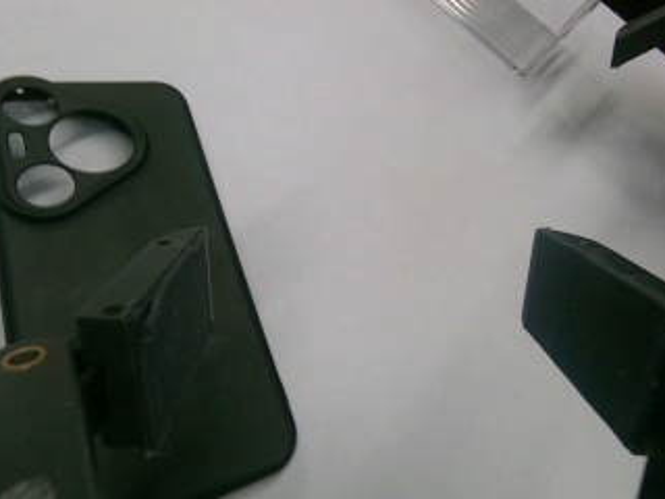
The camera sees the spot at column 462, row 204 at a depth of 0.248 m.
Measured from the camera, the spot at column 618, row 306 is 0.078 m away.
The distance from the camera to the spot at column 373, row 302 is 0.197 m.
In this image, the depth of the spot at column 190, row 219 is roughly 0.171 m.
The estimated depth of the spot at column 397, row 57 from the camera is 0.289 m.
